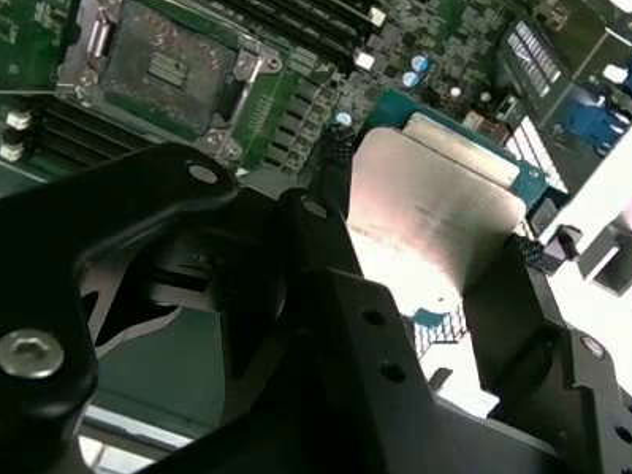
Distance from camera to pixel x=235, y=244: does it exceed 20 cm?
Answer: no
What's the depth of pixel x=327, y=99 in this frame (cm)? Roughly is fine.
Answer: 34 cm
Identify the one closer to the camera: pixel x=24, y=281 or pixel x=235, y=248.
Answer: pixel x=24, y=281
